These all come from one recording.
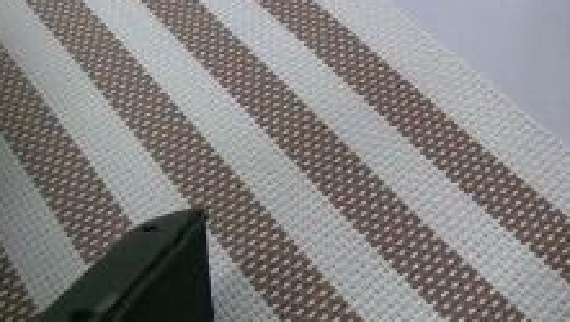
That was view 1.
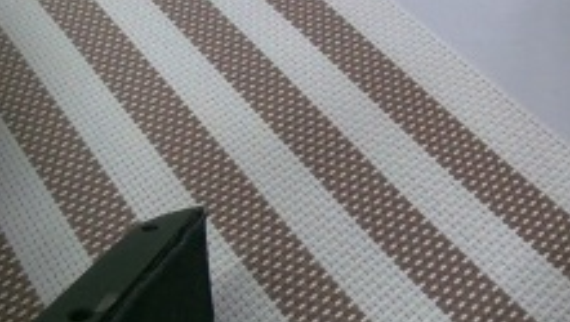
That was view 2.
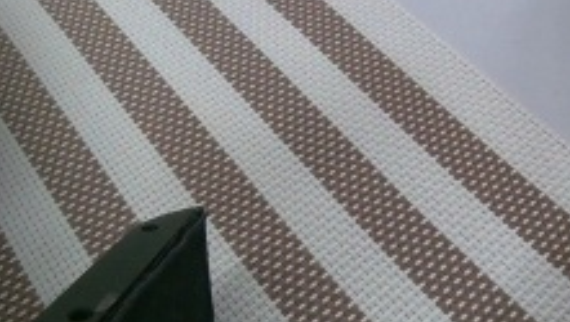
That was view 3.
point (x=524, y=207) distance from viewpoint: 4 in
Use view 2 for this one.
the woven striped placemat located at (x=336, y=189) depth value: 5 in
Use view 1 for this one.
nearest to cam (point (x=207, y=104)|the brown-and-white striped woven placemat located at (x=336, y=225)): The brown-and-white striped woven placemat located at (x=336, y=225)
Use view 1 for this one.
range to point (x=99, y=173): 5 in
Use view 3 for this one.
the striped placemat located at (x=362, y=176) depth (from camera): 5 in
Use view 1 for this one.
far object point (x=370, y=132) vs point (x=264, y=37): Point (x=264, y=37)
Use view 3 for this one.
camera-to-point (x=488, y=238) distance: 4 in
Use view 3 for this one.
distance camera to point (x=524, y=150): 5 in
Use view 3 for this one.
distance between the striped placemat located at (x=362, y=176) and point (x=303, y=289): 1 in
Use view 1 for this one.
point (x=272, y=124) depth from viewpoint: 5 in
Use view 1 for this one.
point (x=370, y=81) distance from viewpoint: 5 in
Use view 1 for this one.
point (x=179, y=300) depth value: 3 in
